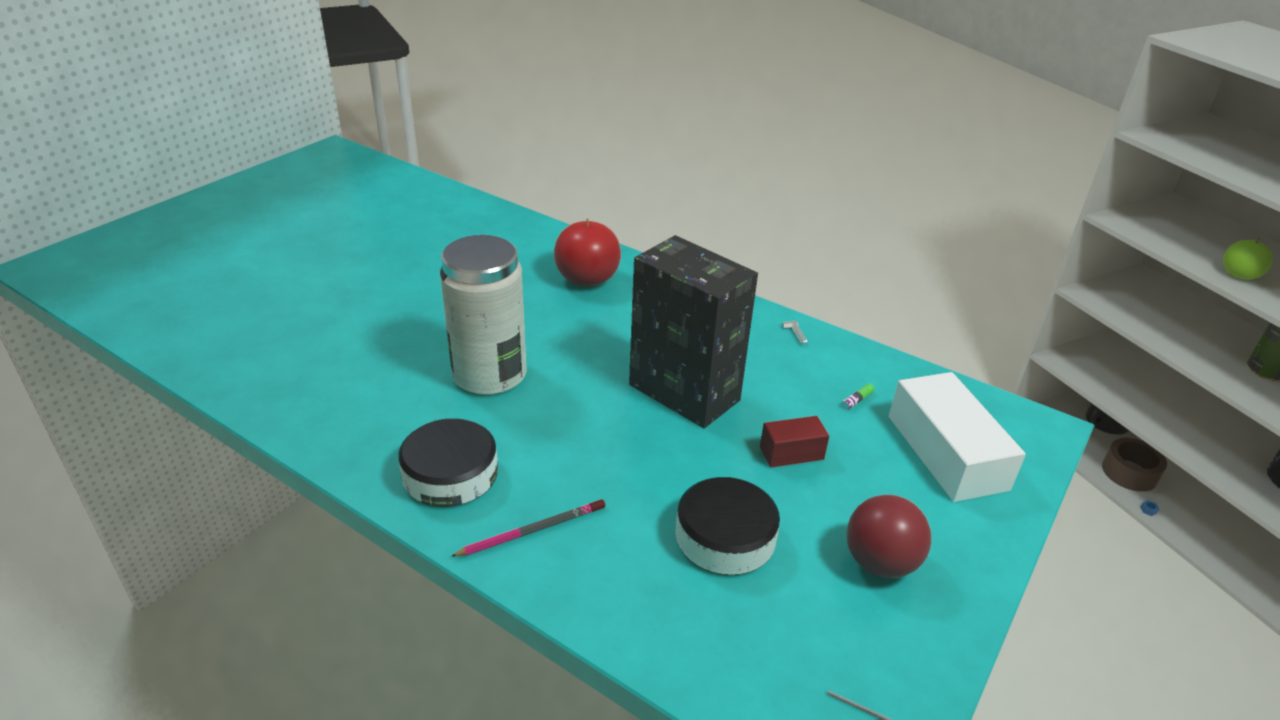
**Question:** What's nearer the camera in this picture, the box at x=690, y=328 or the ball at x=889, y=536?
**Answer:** Checking the box at x=690, y=328 against the ball at x=889, y=536, the one with less depth is the ball.

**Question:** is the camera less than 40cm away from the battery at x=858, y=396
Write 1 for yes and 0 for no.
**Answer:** 0

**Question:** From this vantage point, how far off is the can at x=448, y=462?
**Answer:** The distance between the lens and the can at x=448, y=462 is 75.9cm.

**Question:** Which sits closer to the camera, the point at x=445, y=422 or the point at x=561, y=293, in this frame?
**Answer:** Of the point at x=445, y=422 and the point at x=561, y=293, the camera is closer to the point at x=445, y=422.

